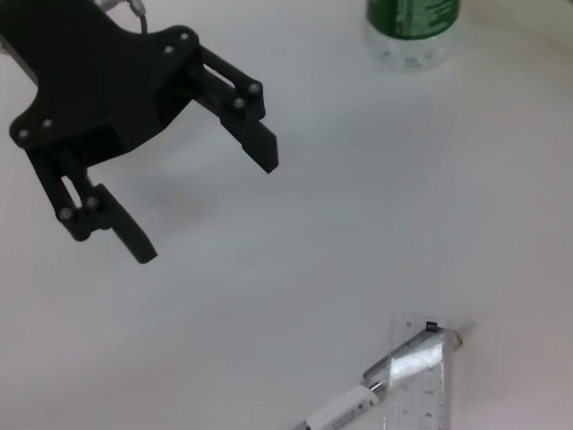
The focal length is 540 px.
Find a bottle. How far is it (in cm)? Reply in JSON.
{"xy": [410, 33], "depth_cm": 33.1}
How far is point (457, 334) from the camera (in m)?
0.260
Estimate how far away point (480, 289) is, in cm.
27.8
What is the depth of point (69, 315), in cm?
29.4
